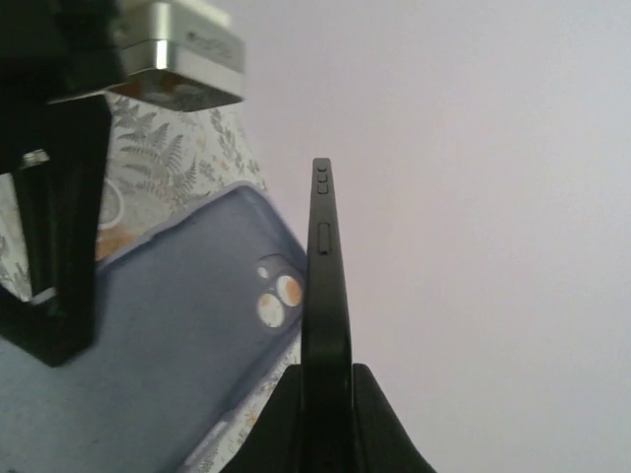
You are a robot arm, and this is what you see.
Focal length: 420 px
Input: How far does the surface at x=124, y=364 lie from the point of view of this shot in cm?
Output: 14.5 centimetres
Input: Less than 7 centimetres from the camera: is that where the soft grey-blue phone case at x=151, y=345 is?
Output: no
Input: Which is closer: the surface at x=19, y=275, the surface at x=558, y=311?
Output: the surface at x=19, y=275
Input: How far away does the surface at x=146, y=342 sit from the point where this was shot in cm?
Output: 15.1 centimetres
